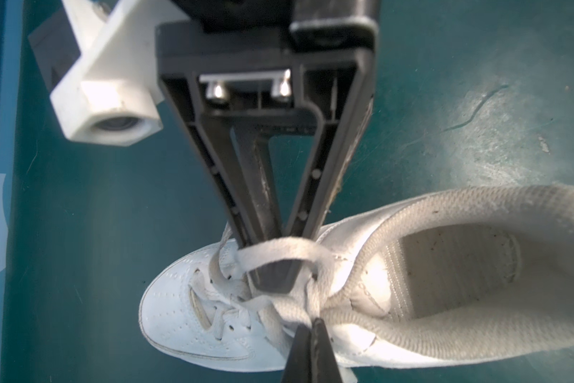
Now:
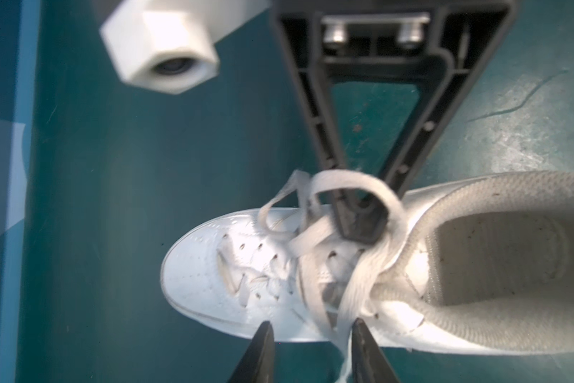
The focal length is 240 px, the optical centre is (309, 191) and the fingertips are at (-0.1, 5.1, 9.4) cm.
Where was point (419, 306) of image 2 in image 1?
[370, 325]
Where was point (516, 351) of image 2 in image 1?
[467, 359]
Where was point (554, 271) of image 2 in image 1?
[512, 275]
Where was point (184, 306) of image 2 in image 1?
[162, 344]
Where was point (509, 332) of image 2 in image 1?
[459, 341]
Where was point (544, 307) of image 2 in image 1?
[490, 314]
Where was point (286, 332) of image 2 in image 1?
[265, 362]
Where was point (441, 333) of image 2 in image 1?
[394, 350]
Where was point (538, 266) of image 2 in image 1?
[497, 271]
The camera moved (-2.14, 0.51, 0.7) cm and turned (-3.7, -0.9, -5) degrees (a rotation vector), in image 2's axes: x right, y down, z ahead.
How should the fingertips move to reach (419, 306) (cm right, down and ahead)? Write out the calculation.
Same point in image 1: (370, 325)
Lens distortion: small
Corrected for the turn = (370, 325) rotated by (3.7, 0.9, 5) degrees = (361, 311)
Parallax in x = 361 - 419 = -58 px
Pixels from centre = 361 - 309 = 52 px
Depth = (focal length * move right - pixels from centre * move ahead) / parallax = (240 * (-2.14) - 52 * 0.7) / (-58) = (-513.6 - 36.4) / (-58) = -550 / (-58) = 9.5 cm
Right of the camera ≈ 4.4 cm
Down from the camera ≈ 4.2 cm
From the fingertips = (right, down, depth) - fingertips = (4.4, 4.2, 9.5) - (-0.1, 5.1, 9.4) = (4.5, -0.9, 0.1) cm
Would closing now pinch that exact spot? maybe
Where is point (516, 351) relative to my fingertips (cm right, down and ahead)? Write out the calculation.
Same point in image 1: (467, 359)
Lens distortion: small
Corrected for the turn = (467, 359) rotated by (3.7, 0.9, 5) degrees = (451, 351)
Parallax in x = 451 - 516 = -65 px
Pixels from centre = 451 - 309 = 142 px
Depth = (focal length * move right - pixels from centre * move ahead) / parallax = (240 * (-2.14) - 142 * 0.7) / (-65) = (-513.6 - 99.4) / (-65) = -613 / (-65) = 9.4 cm
Right of the camera ≈ 8.2 cm
Down from the camera ≈ 5.8 cm
From the fingertips = (right, down, depth) - fingertips = (8.2, 5.8, 9.4) - (-0.1, 5.1, 9.4) = (8.3, 0.7, 0.0) cm
Would closing now pinch that exact spot? no
